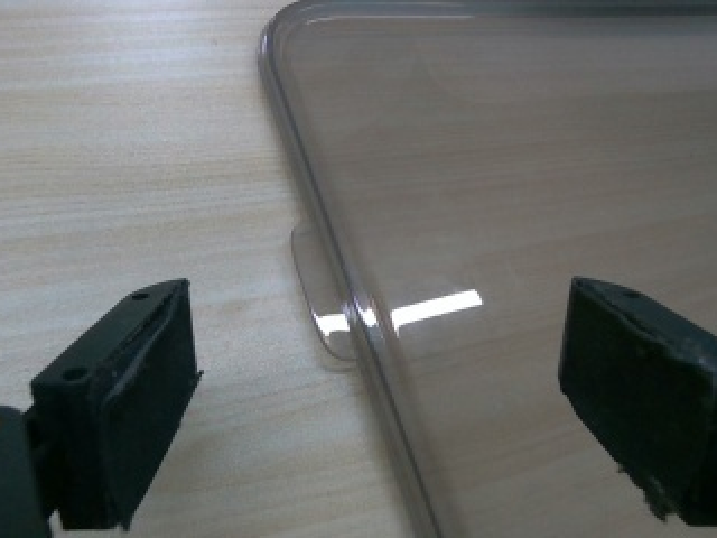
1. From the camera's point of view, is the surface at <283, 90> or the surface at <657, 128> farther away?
The surface at <657, 128>.
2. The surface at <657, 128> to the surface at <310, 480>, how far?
About 23.8 cm.
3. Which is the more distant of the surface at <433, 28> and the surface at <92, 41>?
The surface at <433, 28>.
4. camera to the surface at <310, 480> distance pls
About 14.7 cm.
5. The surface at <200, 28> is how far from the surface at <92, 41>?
About 4.5 cm.
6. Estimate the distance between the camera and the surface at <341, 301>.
About 17.3 cm.
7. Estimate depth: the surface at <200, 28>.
About 21.2 cm.
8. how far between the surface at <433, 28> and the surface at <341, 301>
About 15.4 cm.
